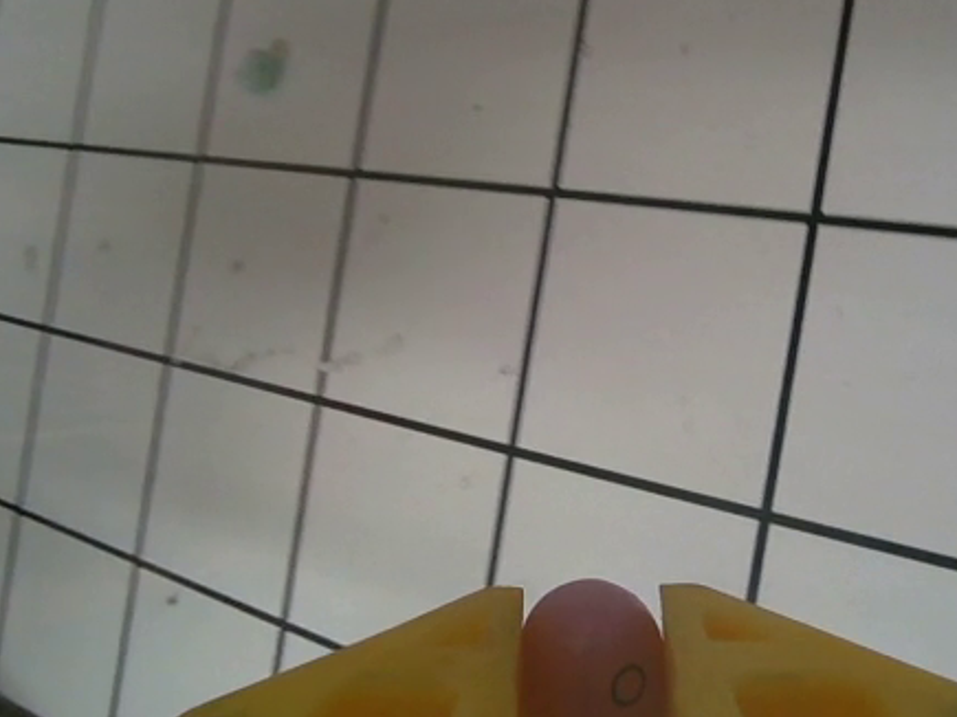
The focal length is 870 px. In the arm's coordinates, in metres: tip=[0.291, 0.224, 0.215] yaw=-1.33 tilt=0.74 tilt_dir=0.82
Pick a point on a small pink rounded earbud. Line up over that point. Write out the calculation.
Small pink rounded earbud: pixel (597, 687)
Where the gripper would land: (595, 633)
Gap right in the image: about 0.006 m
Gap up in the image: about -0.002 m
Image right, in the arm's axes = (cos(yaw), sin(yaw)) = (cos(-1.33), sin(-1.33)) = (0.238, -0.971)
Image up, in the arm's axes = (-sin(yaw), cos(yaw)) = (0.971, 0.238)
Move = gap right * image right + gap up * image up = 0.006 * (0.238, -0.971) + (-0.002) * (0.971, 0.238) = (-0.001, -0.006) m
Goal = tip + move = (0.291, 0.224) + (-0.001, -0.006) = (0.290, 0.218) m
Distance to move = sqrt((-0.001)^2 + (-0.006)^2) = 0.006 m
Lined up to begin with (within 0.02 m)? 0.006 < 0.02, so yes
